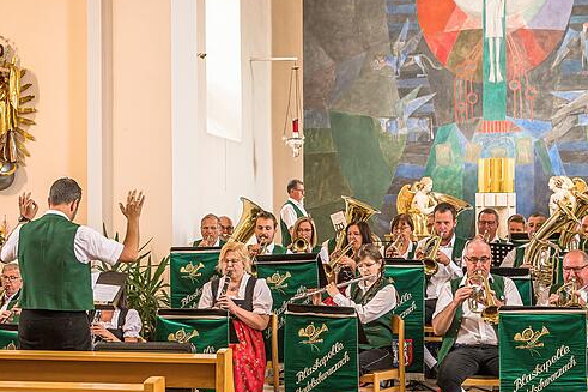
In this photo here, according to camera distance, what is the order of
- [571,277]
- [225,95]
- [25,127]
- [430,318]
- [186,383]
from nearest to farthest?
[186,383]
[571,277]
[430,318]
[25,127]
[225,95]

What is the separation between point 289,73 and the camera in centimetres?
1811

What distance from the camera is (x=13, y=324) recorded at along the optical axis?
7.13 metres

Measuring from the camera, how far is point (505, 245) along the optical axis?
370 inches

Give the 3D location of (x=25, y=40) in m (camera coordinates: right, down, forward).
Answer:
(-2.44, -1.42, 10.07)

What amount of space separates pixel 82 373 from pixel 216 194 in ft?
30.4

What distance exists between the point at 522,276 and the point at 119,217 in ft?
13.1

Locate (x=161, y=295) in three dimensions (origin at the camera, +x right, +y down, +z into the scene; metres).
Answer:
(-1.18, 0.88, 9.83)

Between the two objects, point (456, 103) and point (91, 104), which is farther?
point (456, 103)

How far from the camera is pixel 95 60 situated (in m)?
10.2

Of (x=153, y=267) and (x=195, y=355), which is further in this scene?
(x=153, y=267)

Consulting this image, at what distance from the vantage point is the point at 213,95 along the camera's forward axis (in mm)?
14809

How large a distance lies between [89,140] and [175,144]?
815mm

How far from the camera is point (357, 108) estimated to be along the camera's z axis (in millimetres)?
17962

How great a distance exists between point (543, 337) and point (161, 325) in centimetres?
233

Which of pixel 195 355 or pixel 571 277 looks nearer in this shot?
pixel 195 355

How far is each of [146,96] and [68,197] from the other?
4.36m

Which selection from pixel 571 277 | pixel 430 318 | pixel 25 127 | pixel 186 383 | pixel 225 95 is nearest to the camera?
pixel 186 383

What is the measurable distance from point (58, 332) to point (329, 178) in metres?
12.2

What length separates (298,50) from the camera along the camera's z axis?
1812cm

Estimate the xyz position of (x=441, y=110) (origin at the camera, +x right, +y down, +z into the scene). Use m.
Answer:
(2.34, -1.35, 17.83)

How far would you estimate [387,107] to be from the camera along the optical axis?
1792 centimetres

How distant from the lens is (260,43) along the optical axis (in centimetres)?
1716
